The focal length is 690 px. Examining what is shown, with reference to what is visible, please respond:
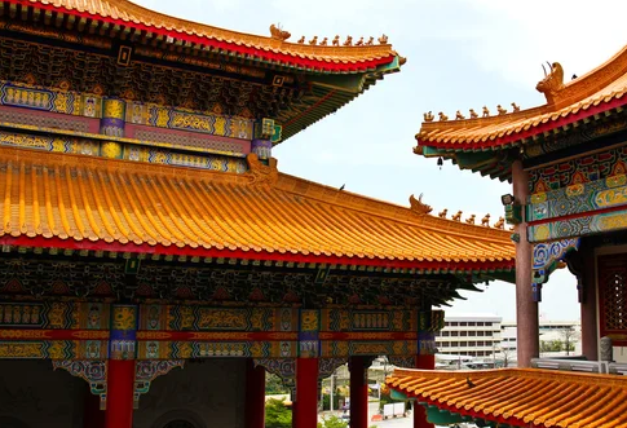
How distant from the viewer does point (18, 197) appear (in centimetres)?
979

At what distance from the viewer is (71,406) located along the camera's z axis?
1236 cm

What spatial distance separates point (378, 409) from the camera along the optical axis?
7439cm

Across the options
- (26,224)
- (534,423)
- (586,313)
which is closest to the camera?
(534,423)

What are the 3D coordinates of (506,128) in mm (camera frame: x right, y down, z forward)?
(2575, -1141, 9150)

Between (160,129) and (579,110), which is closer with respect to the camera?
(579,110)

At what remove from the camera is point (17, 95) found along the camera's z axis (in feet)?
37.9

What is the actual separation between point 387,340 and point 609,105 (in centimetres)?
632

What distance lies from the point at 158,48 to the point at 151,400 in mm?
6495

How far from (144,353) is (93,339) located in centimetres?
78

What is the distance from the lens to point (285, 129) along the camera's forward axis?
52.7ft

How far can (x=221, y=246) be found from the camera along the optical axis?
9.15 meters

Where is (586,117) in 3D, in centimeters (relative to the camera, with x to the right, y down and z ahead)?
(317, -113, 794)

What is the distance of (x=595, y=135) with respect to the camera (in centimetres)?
859

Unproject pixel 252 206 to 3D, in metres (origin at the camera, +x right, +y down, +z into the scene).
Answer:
(-1.05, -0.13, 11.97)

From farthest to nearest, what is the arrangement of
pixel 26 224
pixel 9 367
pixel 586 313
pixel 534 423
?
pixel 9 367
pixel 586 313
pixel 26 224
pixel 534 423

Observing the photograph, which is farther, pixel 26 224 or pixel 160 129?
pixel 160 129

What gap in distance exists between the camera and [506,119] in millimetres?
10291

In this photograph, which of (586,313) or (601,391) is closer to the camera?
(601,391)

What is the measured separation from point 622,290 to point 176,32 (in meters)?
7.93

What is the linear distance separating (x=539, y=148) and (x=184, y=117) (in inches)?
258

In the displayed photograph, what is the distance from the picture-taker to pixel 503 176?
10.9 m

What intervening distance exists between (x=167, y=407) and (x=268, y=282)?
3.97 meters
